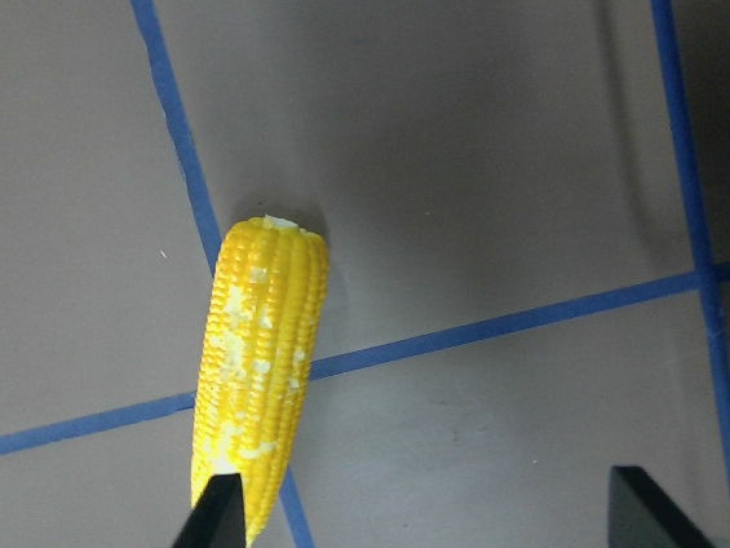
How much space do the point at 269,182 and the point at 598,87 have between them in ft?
0.551

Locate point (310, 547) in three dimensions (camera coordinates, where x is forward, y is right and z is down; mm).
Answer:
(333, -30, 151)

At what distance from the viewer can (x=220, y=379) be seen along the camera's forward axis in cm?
26.5

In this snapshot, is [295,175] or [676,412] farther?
[676,412]

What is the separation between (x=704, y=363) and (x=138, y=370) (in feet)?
0.980

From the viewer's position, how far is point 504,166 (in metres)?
0.296

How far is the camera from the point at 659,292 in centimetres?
31.0

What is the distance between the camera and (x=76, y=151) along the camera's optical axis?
0.290 m

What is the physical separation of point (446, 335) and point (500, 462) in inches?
3.09

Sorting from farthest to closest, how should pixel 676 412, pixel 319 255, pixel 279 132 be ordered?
pixel 676 412
pixel 279 132
pixel 319 255

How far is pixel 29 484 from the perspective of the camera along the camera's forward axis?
1.057ft

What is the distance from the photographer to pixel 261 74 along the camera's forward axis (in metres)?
0.286

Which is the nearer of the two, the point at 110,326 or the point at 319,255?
the point at 319,255

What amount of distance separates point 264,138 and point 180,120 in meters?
0.041

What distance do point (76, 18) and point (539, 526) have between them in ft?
1.155

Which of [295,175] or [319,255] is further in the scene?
[295,175]

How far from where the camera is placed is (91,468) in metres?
0.322

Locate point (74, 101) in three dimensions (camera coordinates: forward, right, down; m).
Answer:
(0.286, -0.138, -0.082)

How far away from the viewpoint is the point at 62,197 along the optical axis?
0.294 m

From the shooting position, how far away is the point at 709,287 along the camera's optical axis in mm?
310

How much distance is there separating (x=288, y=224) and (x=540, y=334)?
0.144m

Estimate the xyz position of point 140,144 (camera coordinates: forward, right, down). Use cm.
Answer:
(29.0, -10.8, -6.3)

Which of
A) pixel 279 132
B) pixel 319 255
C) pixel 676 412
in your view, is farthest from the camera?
pixel 676 412
